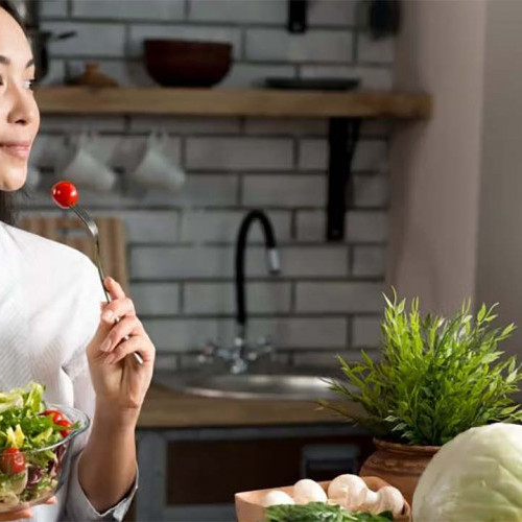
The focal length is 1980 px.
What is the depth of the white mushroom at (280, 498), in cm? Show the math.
Opposite edges: (263, 503), (294, 500)
Actual size ≈ 3.4 cm
Size in the image = √((294 − 263)² + (503 − 500)²) = 31 px
Distance = focal length × actual size ÷ size in the image = 1980 × 3.4 ÷ 31 = 217.2 cm
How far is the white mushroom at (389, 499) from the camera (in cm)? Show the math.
Opposite edges: (394, 487), (394, 516)
Actual size ≈ 3.2 cm
Size in the image = 516 − 487 = 29 px
Distance = focal length × actual size ÷ size in the image = 1980 × 3.2 ÷ 29 = 218.5 cm
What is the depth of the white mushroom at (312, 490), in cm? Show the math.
Opposite edges: (292, 492), (326, 493)
Actual size ≈ 3.7 cm
Size in the image = √((326 − 292)² + (493 − 492)²) = 34 px
Distance = focal length × actual size ÷ size in the image = 1980 × 3.7 ÷ 34 = 215.5 cm
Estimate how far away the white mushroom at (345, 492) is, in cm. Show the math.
Opposite edges: (327, 491), (368, 491)
Actual size ≈ 4.7 cm
Size in the image = 368 − 327 = 41 px
Distance = focal length × actual size ÷ size in the image = 1980 × 4.7 ÷ 41 = 227.0 cm
